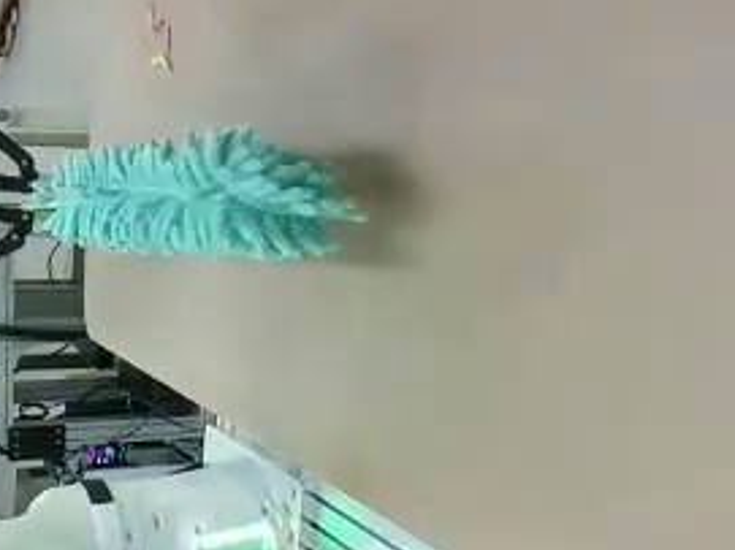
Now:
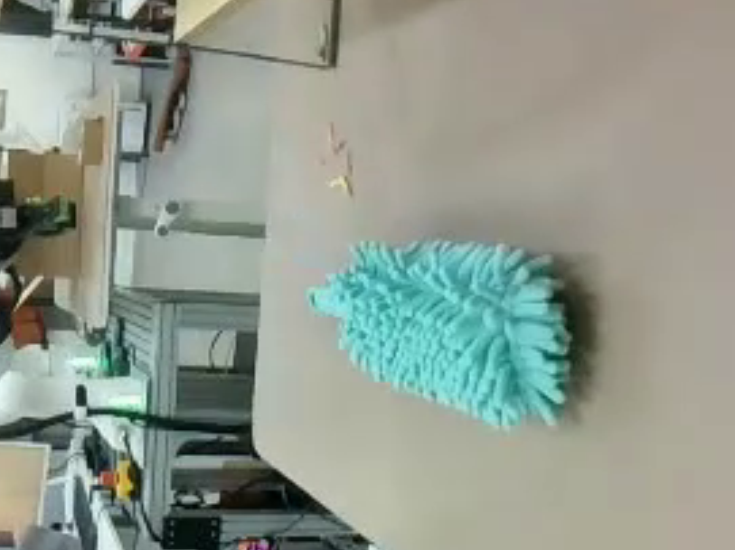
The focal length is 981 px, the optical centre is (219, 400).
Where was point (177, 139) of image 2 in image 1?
[9, 54]
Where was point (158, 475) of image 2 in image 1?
[0, 385]
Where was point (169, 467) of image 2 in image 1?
[10, 378]
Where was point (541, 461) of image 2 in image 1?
[357, 302]
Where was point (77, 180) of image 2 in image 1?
out of view
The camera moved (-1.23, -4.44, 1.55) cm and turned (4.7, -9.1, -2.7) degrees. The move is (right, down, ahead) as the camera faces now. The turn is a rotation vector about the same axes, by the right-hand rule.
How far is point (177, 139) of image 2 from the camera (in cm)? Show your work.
In image 1: (9, 54)
Lens distortion: too large to triangulate
Depth ≈ 539.6 cm
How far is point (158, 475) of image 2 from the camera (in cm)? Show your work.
In image 1: (0, 385)
Lens distortion: small
Corrected for the turn = (0, 385) rotated by (-4.7, 9.1, 2.7) degrees = (158, 459)
Disparity in y = 459 - 475 = -16 px
Pixels from centre = 459 - 400 = 59 px
Depth = (focal length * move down - pixels from centre * move ahead) / disparity = (981 * (-4.44) - 59 * 1.55) / (-16) = (-4355.64 - 91.45) / (-16) = -4447.09 / (-16) = 277.9 cm
